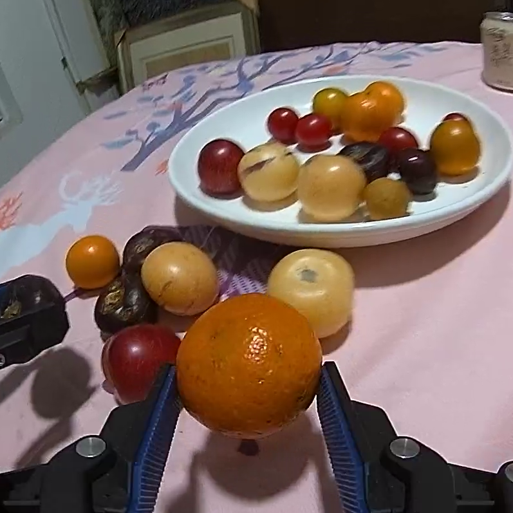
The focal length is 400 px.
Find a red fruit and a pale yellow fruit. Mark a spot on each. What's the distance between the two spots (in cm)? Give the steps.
Red fruit: at (137, 359), depth ~ 15.3 cm
Pale yellow fruit: at (312, 291), depth ~ 17.0 cm
Offset across the image ~ 7.7 cm
Depth offset = 17.0 - 15.3 = 1.7 cm
Distance = sqrt(offset across the image**2 + depth offset**2) = sqrt(7.7**2 + 1.7**2) = 7.9 cm
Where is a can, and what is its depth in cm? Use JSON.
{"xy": [506, 53], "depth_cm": 32.3}
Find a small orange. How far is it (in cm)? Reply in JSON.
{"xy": [92, 262], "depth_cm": 23.9}
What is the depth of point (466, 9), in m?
0.910
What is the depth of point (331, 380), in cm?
10.6
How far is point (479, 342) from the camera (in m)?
0.154
